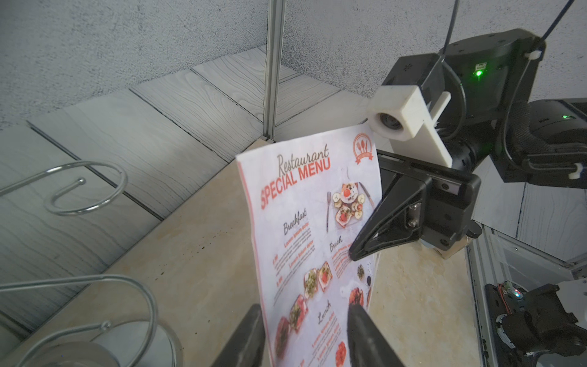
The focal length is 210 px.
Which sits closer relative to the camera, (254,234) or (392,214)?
(254,234)

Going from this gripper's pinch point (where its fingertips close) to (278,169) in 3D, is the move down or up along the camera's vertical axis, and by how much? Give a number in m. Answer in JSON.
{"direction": "up", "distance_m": 0.063}

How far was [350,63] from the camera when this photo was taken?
0.535m

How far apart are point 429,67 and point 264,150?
107 millimetres

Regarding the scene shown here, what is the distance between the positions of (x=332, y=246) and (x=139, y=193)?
1.338 feet

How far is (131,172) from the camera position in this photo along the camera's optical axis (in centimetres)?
36.1

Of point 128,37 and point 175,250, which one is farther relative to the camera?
point 175,250

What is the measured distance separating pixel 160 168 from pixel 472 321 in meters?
0.719

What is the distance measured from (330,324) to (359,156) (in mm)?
115

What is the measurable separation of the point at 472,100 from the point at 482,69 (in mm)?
22

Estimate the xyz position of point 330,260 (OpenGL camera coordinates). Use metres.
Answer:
(0.023, -0.045, -0.150)

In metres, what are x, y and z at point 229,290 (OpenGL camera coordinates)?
(-0.134, -0.169, -0.386)

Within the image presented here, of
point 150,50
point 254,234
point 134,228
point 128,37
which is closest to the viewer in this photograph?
point 254,234

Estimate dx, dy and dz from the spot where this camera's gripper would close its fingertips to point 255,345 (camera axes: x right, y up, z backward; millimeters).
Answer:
(-17, -2, 20)

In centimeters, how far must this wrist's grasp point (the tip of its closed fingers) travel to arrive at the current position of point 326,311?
5.7

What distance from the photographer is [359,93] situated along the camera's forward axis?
567 mm

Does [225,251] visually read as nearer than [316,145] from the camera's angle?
No

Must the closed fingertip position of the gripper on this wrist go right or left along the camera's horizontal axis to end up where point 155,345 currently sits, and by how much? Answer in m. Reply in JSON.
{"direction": "left", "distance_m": 0.216}

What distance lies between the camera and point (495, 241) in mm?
599

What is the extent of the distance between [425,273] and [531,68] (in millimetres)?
442

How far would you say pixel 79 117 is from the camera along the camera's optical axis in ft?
0.890

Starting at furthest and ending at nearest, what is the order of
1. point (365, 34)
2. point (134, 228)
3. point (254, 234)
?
point (365, 34)
point (134, 228)
point (254, 234)

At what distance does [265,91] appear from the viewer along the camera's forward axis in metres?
0.637

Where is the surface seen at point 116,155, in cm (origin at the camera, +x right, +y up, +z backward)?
(-29.6, 5.9, -32.9)

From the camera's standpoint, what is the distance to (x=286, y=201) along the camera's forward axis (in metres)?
0.117

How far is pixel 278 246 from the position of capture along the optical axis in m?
0.113

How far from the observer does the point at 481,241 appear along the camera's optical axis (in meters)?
0.591
